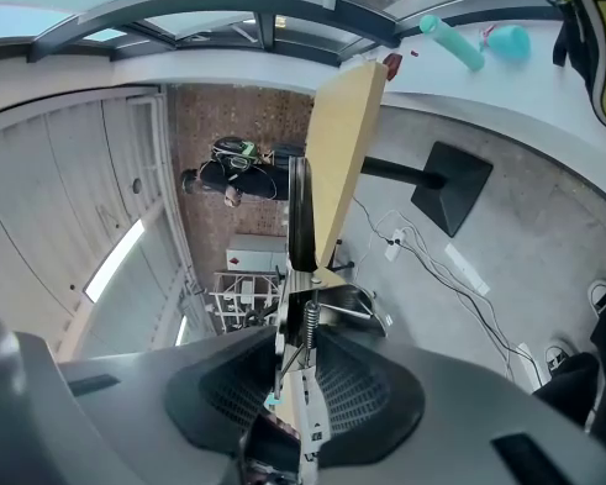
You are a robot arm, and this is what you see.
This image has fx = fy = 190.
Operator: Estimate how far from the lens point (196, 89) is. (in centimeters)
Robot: 202 cm
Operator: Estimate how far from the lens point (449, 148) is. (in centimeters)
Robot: 81 cm
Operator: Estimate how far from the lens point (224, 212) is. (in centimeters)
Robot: 340 cm
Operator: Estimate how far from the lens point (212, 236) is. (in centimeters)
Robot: 367 cm
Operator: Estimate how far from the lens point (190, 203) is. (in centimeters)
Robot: 315 cm
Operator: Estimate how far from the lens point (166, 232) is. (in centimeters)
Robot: 327 cm
